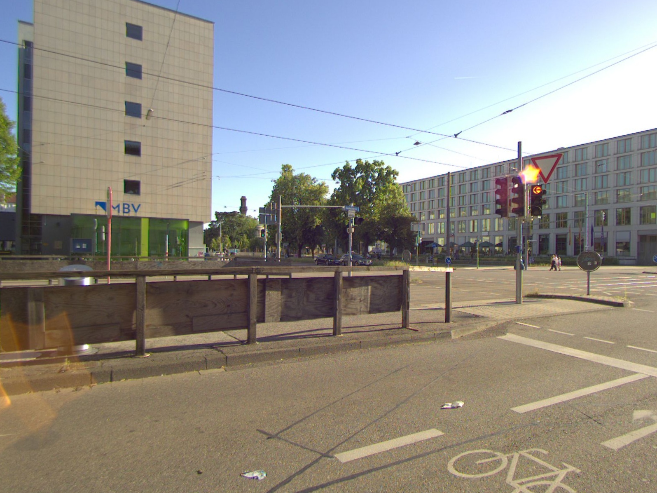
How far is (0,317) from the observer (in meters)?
4.47

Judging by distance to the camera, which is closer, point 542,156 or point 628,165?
point 542,156

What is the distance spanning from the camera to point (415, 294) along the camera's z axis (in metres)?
13.3

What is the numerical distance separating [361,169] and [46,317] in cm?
6340

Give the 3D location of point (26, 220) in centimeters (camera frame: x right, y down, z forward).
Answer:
(-3204, -264, 4360)

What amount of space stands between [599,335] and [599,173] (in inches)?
3393

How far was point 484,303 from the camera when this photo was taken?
34.6 feet

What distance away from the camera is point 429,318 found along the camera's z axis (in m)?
8.05

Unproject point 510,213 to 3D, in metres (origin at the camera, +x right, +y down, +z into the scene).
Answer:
(5.04, -0.88, 11.11)

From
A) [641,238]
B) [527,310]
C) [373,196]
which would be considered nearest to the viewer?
[527,310]

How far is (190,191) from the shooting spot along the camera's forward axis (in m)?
38.5

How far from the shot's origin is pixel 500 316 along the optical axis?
8.83 metres

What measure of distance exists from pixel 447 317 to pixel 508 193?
5324mm

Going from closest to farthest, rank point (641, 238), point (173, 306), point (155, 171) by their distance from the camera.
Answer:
point (173, 306), point (155, 171), point (641, 238)

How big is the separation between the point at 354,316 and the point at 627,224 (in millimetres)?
84268

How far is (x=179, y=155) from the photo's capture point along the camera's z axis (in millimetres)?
38023

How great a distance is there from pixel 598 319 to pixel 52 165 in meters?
38.2

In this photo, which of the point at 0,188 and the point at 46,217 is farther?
the point at 46,217

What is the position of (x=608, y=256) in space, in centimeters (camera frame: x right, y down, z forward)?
(4742, 167, 6800)

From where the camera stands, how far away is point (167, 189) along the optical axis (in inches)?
1475

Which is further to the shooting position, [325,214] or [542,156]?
[325,214]

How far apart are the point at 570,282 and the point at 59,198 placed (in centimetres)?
3686

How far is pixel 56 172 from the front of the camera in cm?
3338
